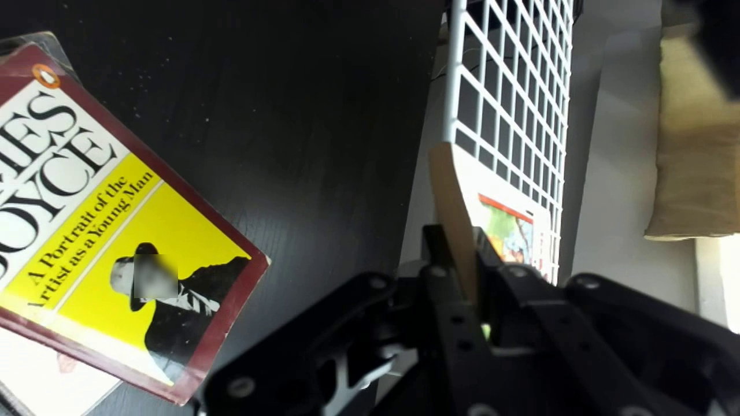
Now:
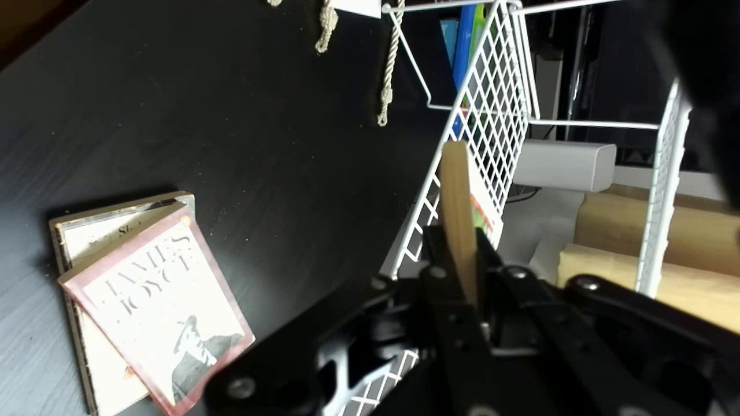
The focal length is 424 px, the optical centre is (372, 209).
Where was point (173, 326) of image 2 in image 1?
[114, 268]
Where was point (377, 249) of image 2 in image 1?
[408, 117]
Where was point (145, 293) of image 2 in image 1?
[22, 222]
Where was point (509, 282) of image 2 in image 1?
on the gripper
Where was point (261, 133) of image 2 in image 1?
out of view
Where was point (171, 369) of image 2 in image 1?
[141, 335]
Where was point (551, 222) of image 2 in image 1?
[607, 43]
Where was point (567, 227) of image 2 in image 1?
[630, 40]
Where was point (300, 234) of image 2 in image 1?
[292, 105]
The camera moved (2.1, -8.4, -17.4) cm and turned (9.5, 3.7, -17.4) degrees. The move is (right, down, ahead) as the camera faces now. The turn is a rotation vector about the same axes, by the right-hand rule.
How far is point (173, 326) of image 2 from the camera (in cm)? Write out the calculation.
Same point in image 1: (114, 268)
Lens distortion: small
Without the rotation = (114, 268) rotated by (-9.5, -3.7, 17.4) degrees = (52, 254)
Parallax in x = 52 - 173 = -121 px
Pixels from centre = 52 - 372 = -320 px
Depth = (focal length · move right - pixels from centre · move ahead) / parallax = (424 · 2.1 - (-320) · (-17.4)) / (-121) = (890.4 - 5568) / (-121) = -4677.6 / (-121) = 38.7 cm
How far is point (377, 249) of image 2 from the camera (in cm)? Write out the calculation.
Same point in image 1: (408, 117)
Lens distortion: small
Without the rotation = (408, 117) rotated by (-9.5, -3.7, 17.4) degrees = (395, 198)
Parallax in y = 198 - 249 = -51 px
Pixels from centre = 198 - 209 = -11 px
Depth = (focal length · move down - pixels from centre · move ahead) / parallax = (424 · (-8.4) - (-11) · (-17.4)) / (-51) = (-3561.6 - 191.4) / (-51) = -3753 / (-51) = 73.6 cm
